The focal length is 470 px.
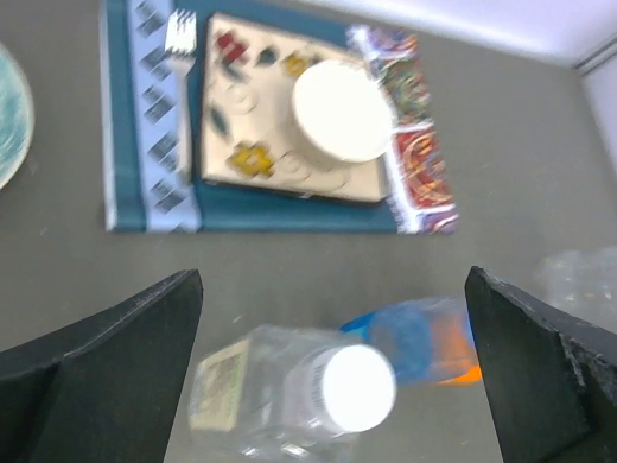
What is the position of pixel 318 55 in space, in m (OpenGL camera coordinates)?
(0.013, 0.218, -0.567)

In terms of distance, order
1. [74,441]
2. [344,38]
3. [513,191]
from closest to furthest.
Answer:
[74,441], [344,38], [513,191]

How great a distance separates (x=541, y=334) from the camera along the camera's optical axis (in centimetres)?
9.3

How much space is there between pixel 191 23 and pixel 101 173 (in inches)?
8.10

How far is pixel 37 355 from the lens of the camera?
0.276ft

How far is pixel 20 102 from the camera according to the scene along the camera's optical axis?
1.327ft

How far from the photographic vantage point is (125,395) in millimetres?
101

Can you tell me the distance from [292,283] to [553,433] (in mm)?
392

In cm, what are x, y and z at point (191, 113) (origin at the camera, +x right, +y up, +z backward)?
(-12.1, 12.2, -48.3)

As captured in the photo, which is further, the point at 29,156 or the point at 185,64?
the point at 185,64

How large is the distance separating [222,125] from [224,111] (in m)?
0.018

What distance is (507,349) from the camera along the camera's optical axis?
11.3cm

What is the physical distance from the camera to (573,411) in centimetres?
8.1

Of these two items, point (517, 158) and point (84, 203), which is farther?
point (517, 158)

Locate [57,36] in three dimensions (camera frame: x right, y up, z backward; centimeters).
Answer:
(-24.9, 19.4, -46.3)

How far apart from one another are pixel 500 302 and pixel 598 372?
4.5 centimetres

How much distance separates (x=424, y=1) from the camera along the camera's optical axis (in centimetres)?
69.0

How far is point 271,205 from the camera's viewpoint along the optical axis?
484 mm

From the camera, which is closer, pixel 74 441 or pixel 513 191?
pixel 74 441

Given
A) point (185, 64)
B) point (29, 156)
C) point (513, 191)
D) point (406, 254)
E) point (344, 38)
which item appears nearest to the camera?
point (29, 156)

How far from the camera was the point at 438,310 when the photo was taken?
0.321 meters

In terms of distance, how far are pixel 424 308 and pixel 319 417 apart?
14.5 cm

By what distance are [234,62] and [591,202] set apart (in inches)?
23.49
